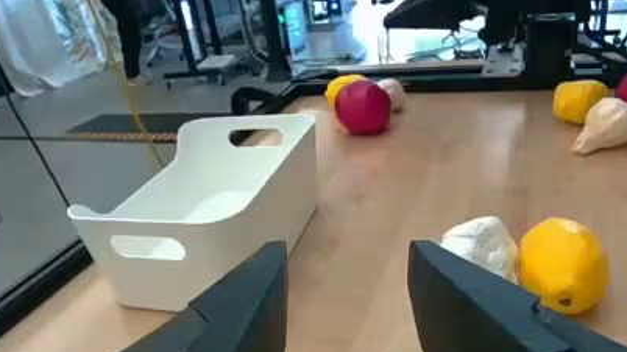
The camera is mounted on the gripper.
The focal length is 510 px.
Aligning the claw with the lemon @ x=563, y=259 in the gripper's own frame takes 13.9 centimetres right and 8.6 centimetres down.
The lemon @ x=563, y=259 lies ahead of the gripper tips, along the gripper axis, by 16.4 centimetres.
